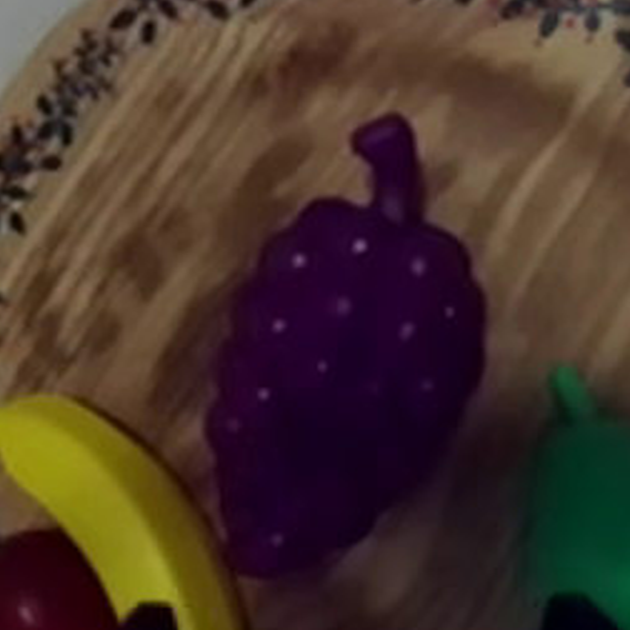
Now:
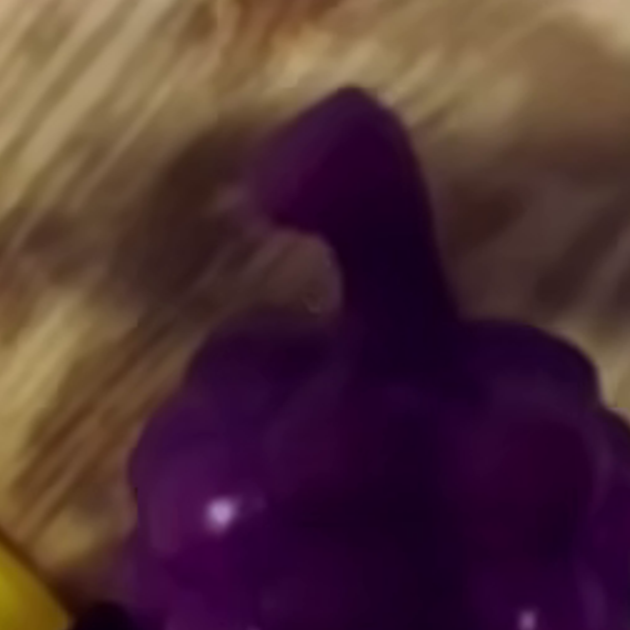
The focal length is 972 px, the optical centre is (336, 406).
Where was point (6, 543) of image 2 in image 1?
[141, 443]
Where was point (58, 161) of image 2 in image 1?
[178, 176]
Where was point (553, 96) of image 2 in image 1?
[466, 102]
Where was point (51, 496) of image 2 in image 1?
[172, 403]
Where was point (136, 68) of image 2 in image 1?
[223, 116]
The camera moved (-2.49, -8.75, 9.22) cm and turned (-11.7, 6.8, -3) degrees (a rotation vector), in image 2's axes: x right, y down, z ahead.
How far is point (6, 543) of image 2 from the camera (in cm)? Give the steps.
Match in image 1: (141, 443)
Lens distortion: too large to triangulate
Estimated depth ≈ 21.4 cm
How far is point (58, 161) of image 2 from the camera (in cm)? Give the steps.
Match in image 1: (178, 176)
Lens distortion: too large to triangulate
Estimated depth ≈ 17.9 cm
